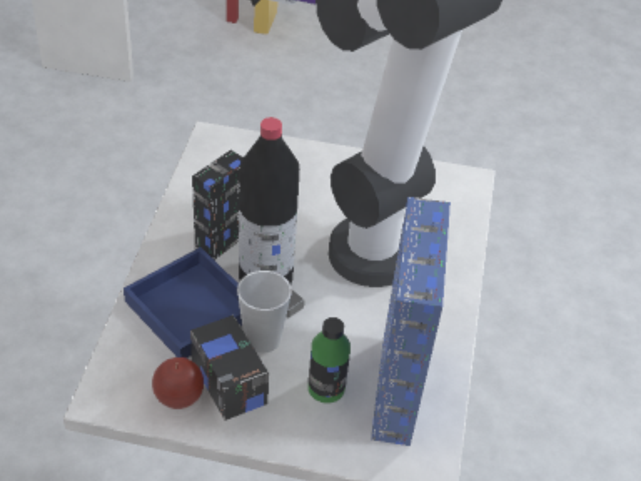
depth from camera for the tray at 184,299 5.1 feet.
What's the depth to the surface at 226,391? The camera is 4.5 feet from the surface at 226,391.
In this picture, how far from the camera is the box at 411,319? That's 4.0 feet.
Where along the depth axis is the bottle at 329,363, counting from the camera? It's about 4.5 feet away.
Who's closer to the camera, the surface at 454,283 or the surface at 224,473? I'd say the surface at 454,283.
